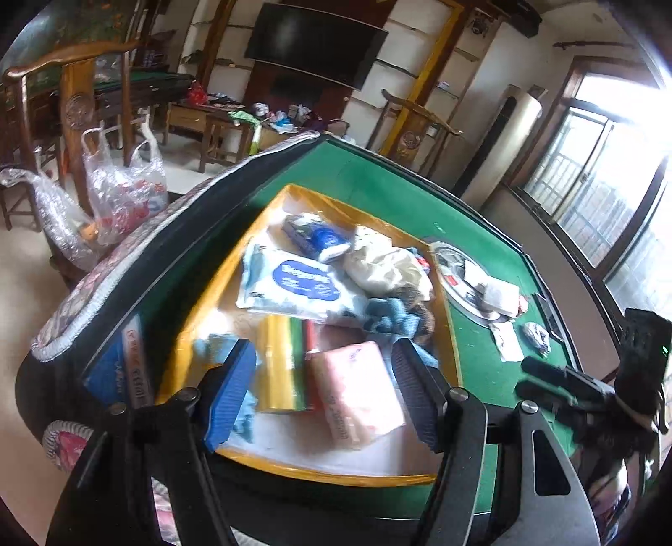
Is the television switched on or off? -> It looks switched off
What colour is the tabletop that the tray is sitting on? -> Green
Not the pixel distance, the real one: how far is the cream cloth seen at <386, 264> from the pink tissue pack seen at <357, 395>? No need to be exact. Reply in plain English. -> Between the cream cloth seen at <386, 264> and the pink tissue pack seen at <357, 395>, the distance is 150mm.
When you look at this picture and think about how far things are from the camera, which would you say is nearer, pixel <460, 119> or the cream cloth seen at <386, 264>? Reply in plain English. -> Looking at pixel <460, 119> and the cream cloth seen at <386, 264>, what sits nearer the lens is the cream cloth seen at <386, 264>.
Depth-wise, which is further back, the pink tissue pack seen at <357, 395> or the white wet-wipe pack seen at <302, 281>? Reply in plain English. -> Between the white wet-wipe pack seen at <302, 281> and the pink tissue pack seen at <357, 395>, the one that lies farther from the camera is the white wet-wipe pack.
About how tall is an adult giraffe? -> Around 4.5 to 5.5 metres
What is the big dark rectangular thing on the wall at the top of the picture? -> It is a flat-screen television.
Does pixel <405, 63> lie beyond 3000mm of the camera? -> no
